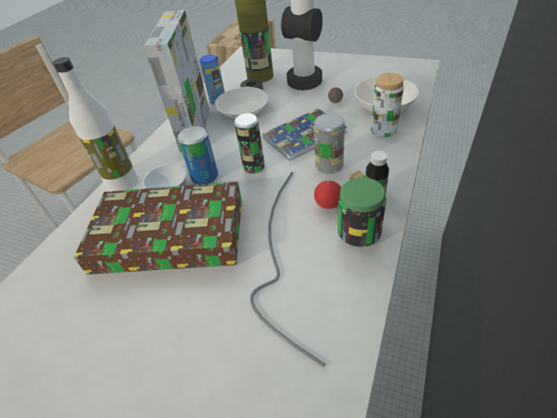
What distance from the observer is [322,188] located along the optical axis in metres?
0.765

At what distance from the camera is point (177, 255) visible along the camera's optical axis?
0.692 meters

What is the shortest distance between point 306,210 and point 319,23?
58.3 centimetres

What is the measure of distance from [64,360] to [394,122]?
2.711ft

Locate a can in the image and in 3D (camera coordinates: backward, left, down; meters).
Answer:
[212, 76], at (-1.076, 0.187, -0.372)

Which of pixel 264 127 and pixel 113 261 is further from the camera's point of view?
pixel 264 127

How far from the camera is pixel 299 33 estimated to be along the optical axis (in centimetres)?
104.8

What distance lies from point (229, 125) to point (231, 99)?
0.373 ft

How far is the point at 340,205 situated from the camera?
677 mm

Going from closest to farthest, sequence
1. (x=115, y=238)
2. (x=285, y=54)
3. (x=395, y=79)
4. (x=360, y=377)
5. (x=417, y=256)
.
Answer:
(x=360, y=377), (x=115, y=238), (x=395, y=79), (x=285, y=54), (x=417, y=256)

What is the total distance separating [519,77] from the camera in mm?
827

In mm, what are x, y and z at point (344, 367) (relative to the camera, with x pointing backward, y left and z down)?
(-564, -98, 234)

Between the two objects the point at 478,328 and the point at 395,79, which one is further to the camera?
the point at 395,79

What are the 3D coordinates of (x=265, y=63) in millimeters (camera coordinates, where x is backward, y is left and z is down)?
(-1178, 40, -450)

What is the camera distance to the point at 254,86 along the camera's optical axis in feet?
3.812

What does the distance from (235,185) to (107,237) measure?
0.265 metres

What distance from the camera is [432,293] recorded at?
1.546m

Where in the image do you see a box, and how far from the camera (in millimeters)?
[177,72], 847 millimeters

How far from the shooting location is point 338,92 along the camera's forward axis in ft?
3.465

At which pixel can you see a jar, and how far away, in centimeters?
[361, 212], 65.3 centimeters
